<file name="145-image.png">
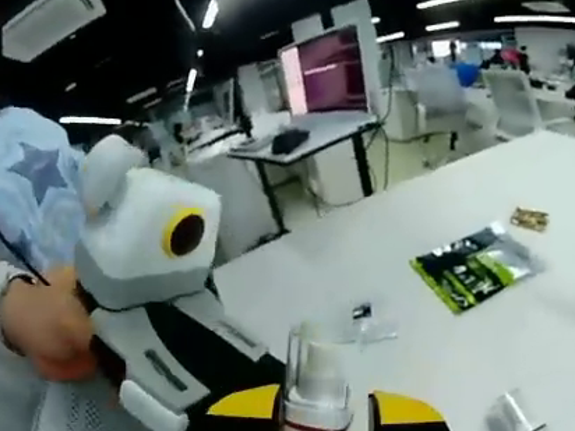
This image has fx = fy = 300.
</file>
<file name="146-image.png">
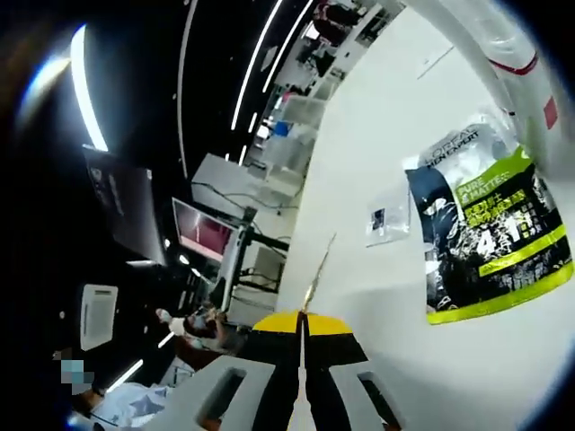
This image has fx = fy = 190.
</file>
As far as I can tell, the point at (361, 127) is 0.335 m from the camera.
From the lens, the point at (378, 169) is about 0.237 m away.
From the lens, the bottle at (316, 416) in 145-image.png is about 0.085 m away.
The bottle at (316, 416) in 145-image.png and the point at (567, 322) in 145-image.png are 0.288 m apart.
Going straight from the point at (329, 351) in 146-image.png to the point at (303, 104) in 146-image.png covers 1.796 m.
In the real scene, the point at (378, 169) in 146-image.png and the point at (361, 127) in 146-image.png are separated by 0.159 m, point to point.
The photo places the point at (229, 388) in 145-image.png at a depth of 0.140 m.
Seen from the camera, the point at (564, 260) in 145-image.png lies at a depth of 0.250 m.
